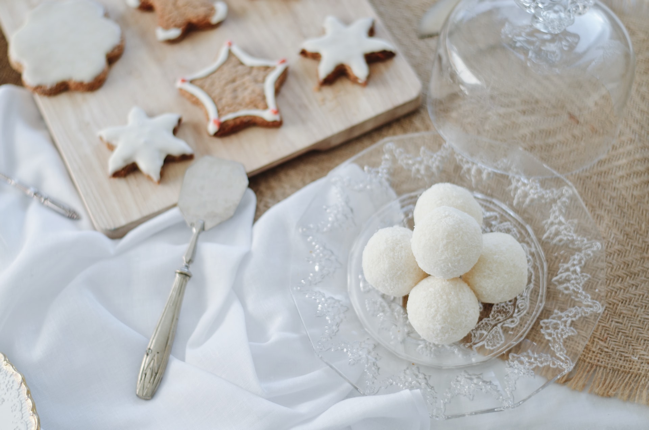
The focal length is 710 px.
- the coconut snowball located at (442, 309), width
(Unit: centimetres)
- 3.6 cm.
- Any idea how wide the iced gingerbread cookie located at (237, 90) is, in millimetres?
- 64 mm.
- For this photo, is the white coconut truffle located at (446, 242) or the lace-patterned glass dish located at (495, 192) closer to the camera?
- The white coconut truffle.
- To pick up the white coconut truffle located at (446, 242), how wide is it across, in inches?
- 1.4 in.
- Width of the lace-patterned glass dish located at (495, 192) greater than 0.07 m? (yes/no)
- Yes.
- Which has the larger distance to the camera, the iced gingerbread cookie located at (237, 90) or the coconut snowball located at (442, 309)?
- The iced gingerbread cookie.
